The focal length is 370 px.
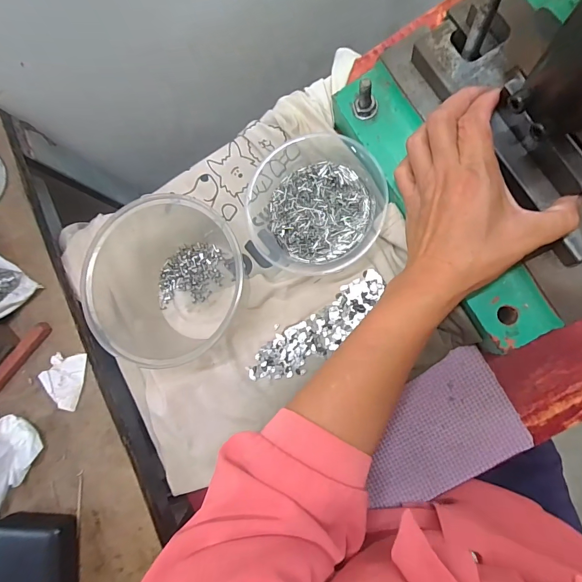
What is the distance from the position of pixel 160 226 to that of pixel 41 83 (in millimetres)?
214

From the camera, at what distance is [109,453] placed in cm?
34.6

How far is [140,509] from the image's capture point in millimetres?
336

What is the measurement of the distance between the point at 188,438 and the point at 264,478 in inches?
6.13

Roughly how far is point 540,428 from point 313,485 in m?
0.23

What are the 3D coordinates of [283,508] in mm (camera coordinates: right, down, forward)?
(-4, 131, 221)

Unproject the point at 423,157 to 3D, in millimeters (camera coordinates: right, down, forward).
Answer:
(94, -95, 257)

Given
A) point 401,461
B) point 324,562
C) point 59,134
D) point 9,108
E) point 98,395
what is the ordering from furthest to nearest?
point 59,134 → point 9,108 → point 98,395 → point 401,461 → point 324,562

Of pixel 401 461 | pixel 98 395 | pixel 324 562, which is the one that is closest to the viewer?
pixel 324 562

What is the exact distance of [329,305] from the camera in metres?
0.34

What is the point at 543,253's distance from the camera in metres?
0.27

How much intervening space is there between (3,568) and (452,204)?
47.5 cm

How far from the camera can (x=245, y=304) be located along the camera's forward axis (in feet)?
1.21

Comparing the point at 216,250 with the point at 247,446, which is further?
the point at 216,250

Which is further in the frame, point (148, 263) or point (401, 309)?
point (148, 263)

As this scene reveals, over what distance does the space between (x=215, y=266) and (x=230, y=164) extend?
10.9 cm

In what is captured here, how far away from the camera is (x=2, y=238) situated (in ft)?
1.29

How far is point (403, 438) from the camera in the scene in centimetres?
33.1

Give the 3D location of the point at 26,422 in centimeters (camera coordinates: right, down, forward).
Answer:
(-25.4, 12.7, 36.0)

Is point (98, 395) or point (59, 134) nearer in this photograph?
point (98, 395)

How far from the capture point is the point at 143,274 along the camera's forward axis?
0.39 meters

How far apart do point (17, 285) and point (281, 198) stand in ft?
0.92

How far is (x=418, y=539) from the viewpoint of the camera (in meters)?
0.19
